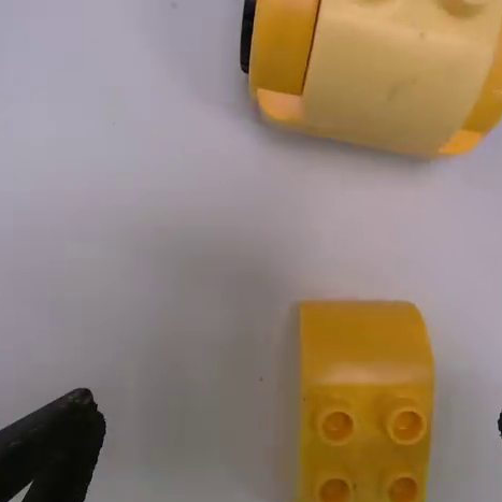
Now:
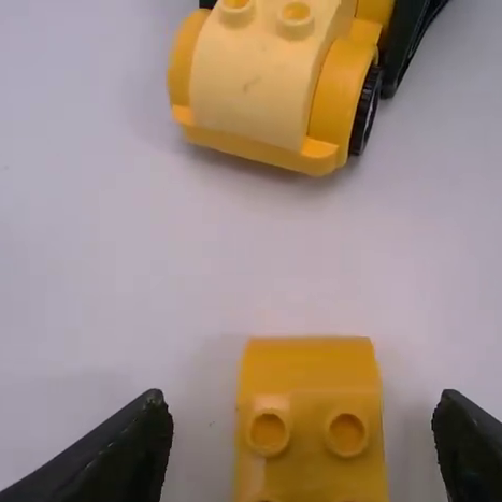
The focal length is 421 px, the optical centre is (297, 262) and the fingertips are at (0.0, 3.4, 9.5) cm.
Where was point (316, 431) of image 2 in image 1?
[379, 419]
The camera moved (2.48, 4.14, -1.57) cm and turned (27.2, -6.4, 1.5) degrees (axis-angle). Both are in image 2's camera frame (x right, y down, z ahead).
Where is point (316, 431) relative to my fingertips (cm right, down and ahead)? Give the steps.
Same point in image 1: (379, 419)
Lens distortion: small
Without the rotation = (379, 419) rotated by (-27.2, 6.4, -1.5) degrees = (483, 734)
Parallax in y = 734 − 431 = 303 px
Pixels from centre = 734 − 262 = 472 px
Depth = (focal length × move down − pixels from centre × move ahead) ÷ parallax = (421 × 4.14 − 472 × (-1.57)) ÷ 303 = (1742.94 − (-741.04)) ÷ 303 = 2483.98 ÷ 303 = 8.2 cm
Right of the camera = (x − centre x) × depth ÷ focal length = (316 − 297) × 8.2 ÷ 421 = 0.4 cm
Down from the camera = (y − centre y) × depth ÷ focal length = (431 − 262) × 8.2 ÷ 421 = 3.3 cm
From the fingertips = (right, down, depth) − fingertips = (0.4, 3.3, 8.2) − (0.0, 3.4, 9.5) = (0.4, -0.1, -1.3) cm
Between the fingers? yes
